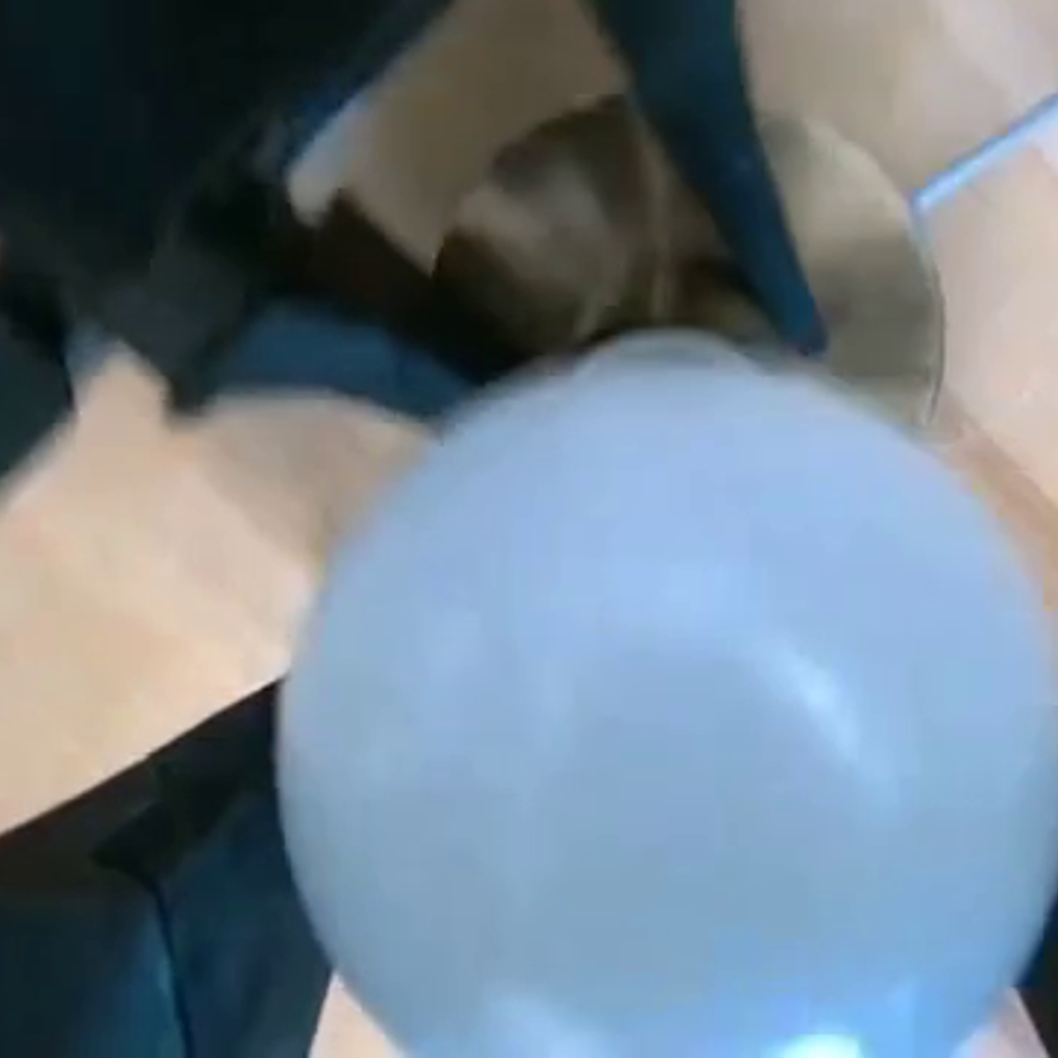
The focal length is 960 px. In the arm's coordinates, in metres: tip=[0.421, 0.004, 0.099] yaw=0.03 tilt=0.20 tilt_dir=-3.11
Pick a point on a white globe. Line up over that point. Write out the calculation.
White globe: pixel (680, 721)
Where the gripper would land: (662, 692)
Gap right in the picture ≈ 0.006 m
Gap up in the picture ≈ 0.022 m, ignoring height (the point only appears below the landing spot because of the viewpoint)
Picture right, in the arm's axes = (cos(yaw), sin(yaw)) = (cos(0.03), sin(0.03)) = (1.000, 0.030)
Picture up, in the arm's axes = (-sin(yaw), cos(yaw)) = (-0.030, 1.000)
Move = gap right · picture right + gap up · picture up = 0.006 · (1.000, 0.030) + 0.022 · (-0.030, 1.000) = (0.005, 0.022) m
Goal = tip + move = (0.421, 0.004) + (0.005, 0.022) = (0.426, 0.026) m
Length of the move = √(0.005² + 0.022²) = 0.023 m
Lined up before moving (within 0.02 m)? 0.023 ≥ 0.02, so no
